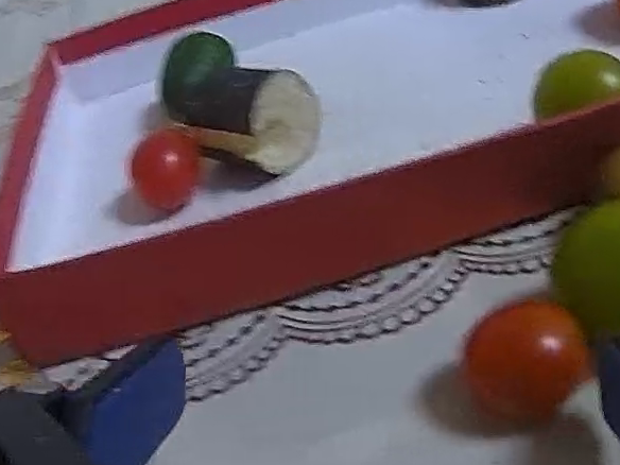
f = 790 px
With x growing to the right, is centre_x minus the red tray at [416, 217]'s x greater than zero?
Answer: No
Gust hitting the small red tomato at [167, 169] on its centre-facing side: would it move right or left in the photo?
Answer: Left
